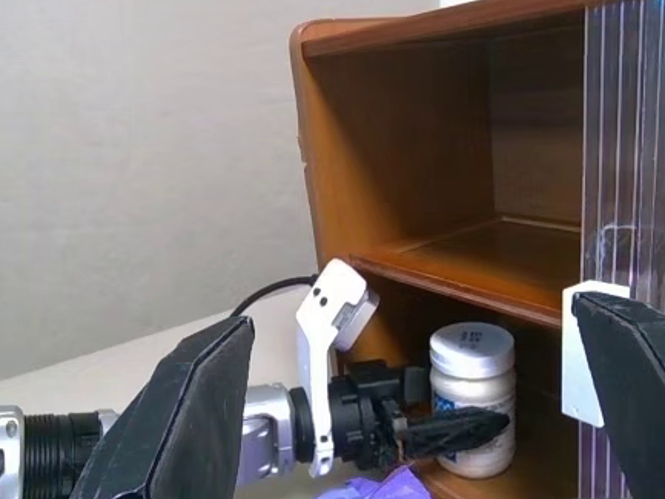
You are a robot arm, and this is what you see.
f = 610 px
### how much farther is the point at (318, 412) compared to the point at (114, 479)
That's about 11.5 inches.

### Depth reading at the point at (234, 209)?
It's about 34.1 inches away.

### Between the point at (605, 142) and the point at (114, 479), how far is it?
Roughly 9.2 inches.

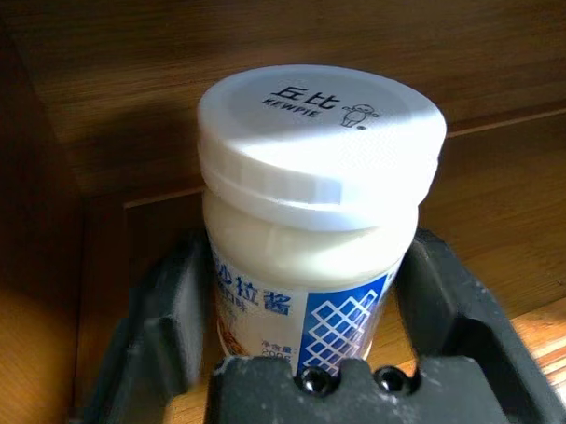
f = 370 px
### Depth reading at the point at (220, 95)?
It's about 3.2 inches away.

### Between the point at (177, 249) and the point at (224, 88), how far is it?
Roughly 1.6 inches.

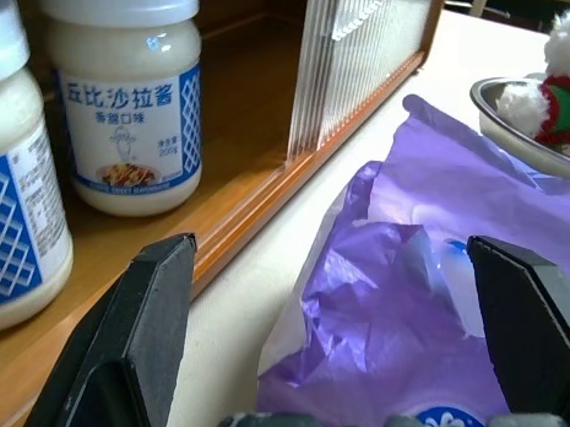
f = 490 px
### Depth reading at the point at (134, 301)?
It's about 3.1 inches away.

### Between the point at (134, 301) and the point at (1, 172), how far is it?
Roughly 3.2 inches.

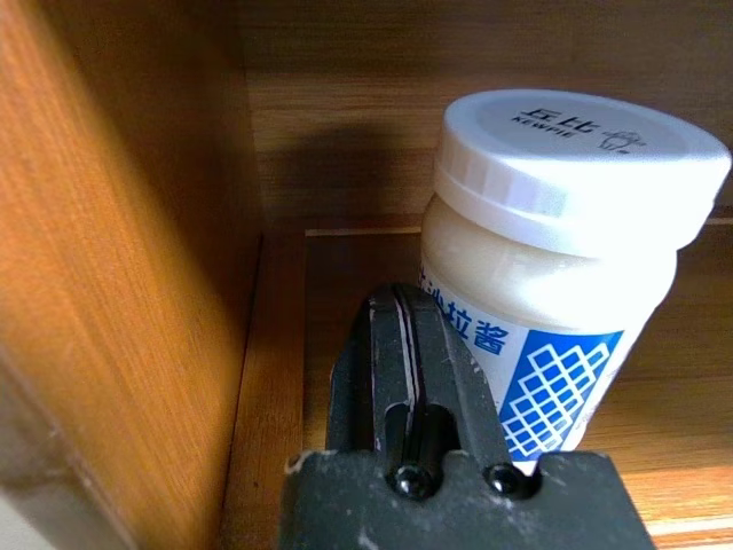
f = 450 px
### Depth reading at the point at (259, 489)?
It's about 4.9 inches away.

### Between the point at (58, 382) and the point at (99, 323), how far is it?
Roughly 0.4 inches.

